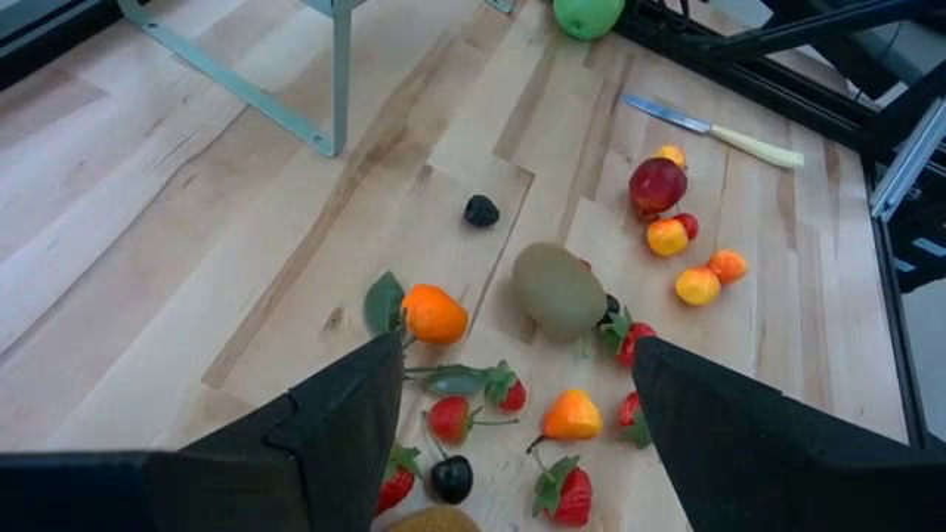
Question: From the camera's view, does the brown kiwi located at (x=559, y=285) add to the count of things on the gripper's right side?
Answer: yes

Question: Which way should the gripper move sideways to bump into the brown kiwi located at (x=559, y=285), right or left, from the camera's view?
Answer: right

